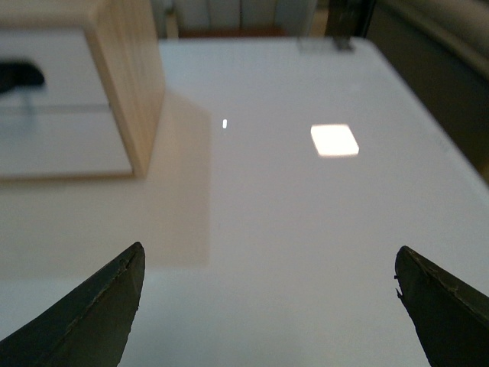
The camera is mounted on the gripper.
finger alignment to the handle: 23.1 centimetres left and 1.9 centimetres up.
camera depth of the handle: 29.4 centimetres.
